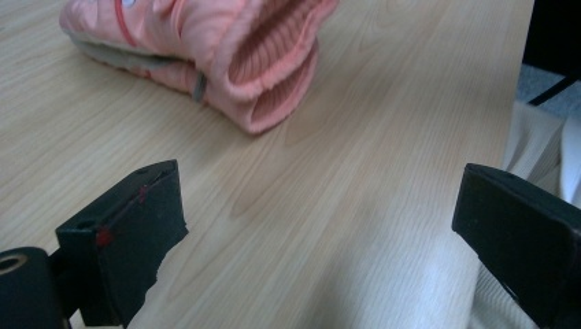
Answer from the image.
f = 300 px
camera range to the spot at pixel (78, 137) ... 192 millimeters
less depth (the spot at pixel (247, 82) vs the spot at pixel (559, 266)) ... the spot at pixel (559, 266)
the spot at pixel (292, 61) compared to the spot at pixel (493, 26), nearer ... the spot at pixel (292, 61)
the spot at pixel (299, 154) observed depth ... 191 millimeters
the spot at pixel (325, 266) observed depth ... 150 millimeters
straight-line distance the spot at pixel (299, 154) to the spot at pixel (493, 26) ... 261 millimeters
